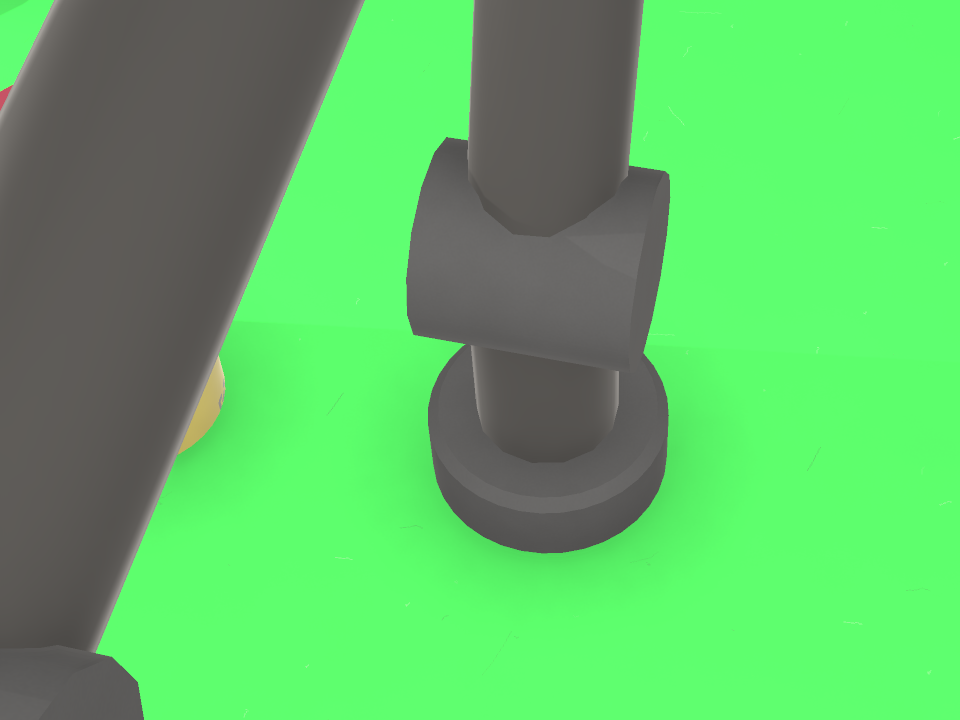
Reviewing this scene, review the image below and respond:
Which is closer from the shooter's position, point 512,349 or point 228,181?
point 228,181

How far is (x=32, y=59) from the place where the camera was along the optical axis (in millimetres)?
327

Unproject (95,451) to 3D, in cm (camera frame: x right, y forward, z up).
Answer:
(-6.1, 29.8, -1.4)

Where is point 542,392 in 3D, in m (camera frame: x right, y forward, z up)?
(0.021, 0.632, -0.011)

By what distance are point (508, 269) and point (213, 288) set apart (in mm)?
271

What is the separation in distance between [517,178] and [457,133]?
0.24 m

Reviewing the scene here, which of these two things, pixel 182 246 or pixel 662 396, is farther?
pixel 662 396

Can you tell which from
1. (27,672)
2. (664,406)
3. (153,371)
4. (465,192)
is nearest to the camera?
(27,672)

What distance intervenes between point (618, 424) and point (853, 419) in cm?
9.9

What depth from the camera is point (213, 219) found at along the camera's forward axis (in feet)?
1.04

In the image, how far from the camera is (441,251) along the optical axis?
1.927 feet

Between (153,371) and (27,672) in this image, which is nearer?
(27,672)

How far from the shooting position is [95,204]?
306mm

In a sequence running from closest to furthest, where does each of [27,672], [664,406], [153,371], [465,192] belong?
[27,672] → [153,371] → [465,192] → [664,406]

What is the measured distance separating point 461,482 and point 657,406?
7.6 centimetres

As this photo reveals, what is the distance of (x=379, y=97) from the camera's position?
82.7cm

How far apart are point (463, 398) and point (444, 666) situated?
0.316ft

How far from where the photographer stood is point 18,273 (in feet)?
0.99

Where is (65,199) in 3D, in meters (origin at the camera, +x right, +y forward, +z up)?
(-0.067, 0.306, 0.026)

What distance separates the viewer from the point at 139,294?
1.002 ft

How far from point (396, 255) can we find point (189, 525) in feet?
0.48

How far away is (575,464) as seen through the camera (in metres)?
0.67

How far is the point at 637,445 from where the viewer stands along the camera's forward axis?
26.32 inches
